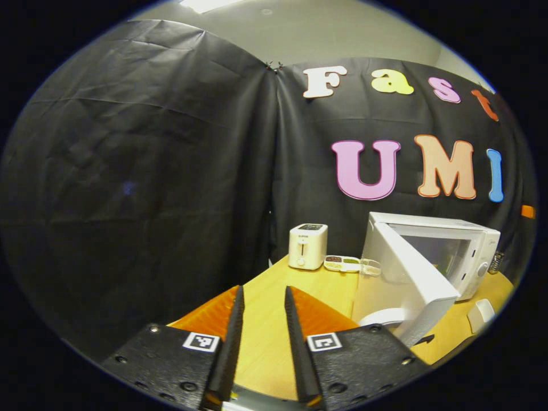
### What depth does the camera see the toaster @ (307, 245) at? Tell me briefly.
The camera is separated from the toaster @ (307, 245) by 547 mm.

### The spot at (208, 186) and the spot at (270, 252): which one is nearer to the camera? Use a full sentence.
Checking the spot at (208, 186) against the spot at (270, 252), the one with less depth is the spot at (208, 186).

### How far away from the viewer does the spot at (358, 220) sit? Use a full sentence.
The camera is separated from the spot at (358, 220) by 714 mm.

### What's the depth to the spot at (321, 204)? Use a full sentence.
Seen from the camera, the spot at (321, 204) lies at a depth of 794 mm.

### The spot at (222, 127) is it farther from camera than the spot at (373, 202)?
no

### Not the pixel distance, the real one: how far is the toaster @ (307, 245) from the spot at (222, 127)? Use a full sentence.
The direct distance between the toaster @ (307, 245) and the spot at (222, 127) works out to 536 mm.

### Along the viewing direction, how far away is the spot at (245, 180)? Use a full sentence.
The distance between the lens and the spot at (245, 180) is 699 mm.

